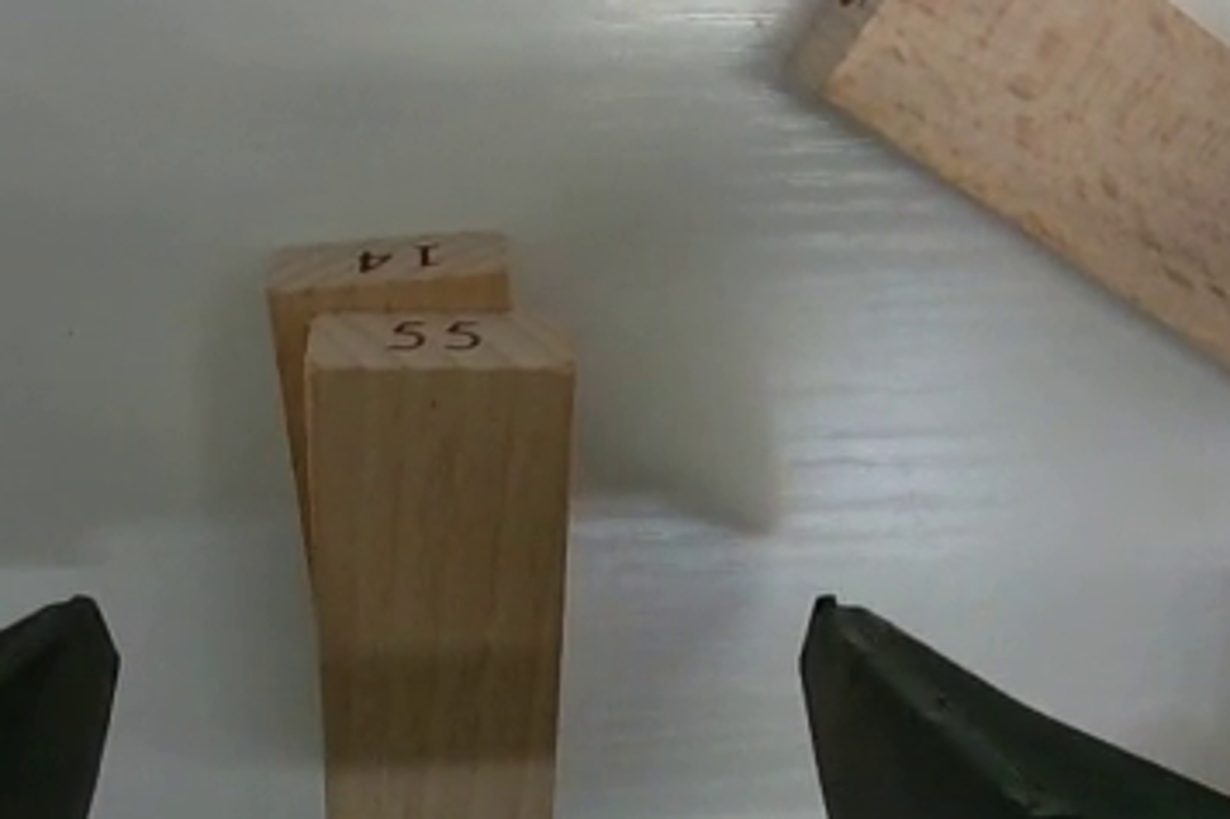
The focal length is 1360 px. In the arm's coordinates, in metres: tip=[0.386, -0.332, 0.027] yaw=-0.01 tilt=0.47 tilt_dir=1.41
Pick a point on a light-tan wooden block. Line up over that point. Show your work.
Light-tan wooden block: at (986, 39)
Spot straight below the gripper: (449, 633)
Error right in the image ~ 0.051 m
Error up in the image ~ 0.063 m
Image right, in the arm's axes = (cos(yaw), sin(yaw)) = (cos(-0.01), sin(-0.01)) = (1.000, -0.010)
Image up, in the arm's axes = (-sin(yaw), cos(yaw)) = (0.010, 1.000)
Move = error right * image right + error up * image up = 0.051 * (1.000, -0.010) + 0.063 * (0.010, 1.000) = (0.052, 0.062) m
Goal = tip + move = (0.386, -0.332) + (0.052, 0.062) = (0.438, -0.270) m
Length of the move = sqrt(0.052**2 + 0.062**2) = 0.081 m
Already lined up (within 0.02 m)? 0.081 >= 0.02, so no
